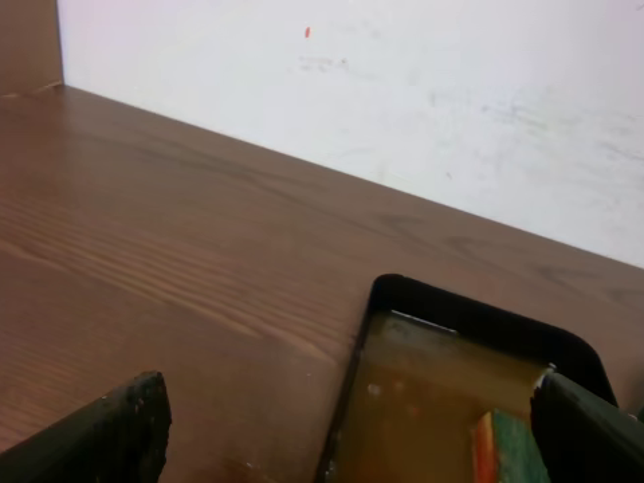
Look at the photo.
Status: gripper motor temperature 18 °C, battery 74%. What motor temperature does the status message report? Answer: 18 °C
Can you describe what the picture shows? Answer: A black-rimmed tray with a green and red object in it sits on a brown wooden surface in front of a scuffed white wall, with dark gripper fingers at the bottom corners.
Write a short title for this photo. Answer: Gripper above a tabletop tray
Could you estimate how far the white wall located at (458,93) is from the camera? I need it in inches. Roughly is fine. Return JSON. Answer: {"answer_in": 20}
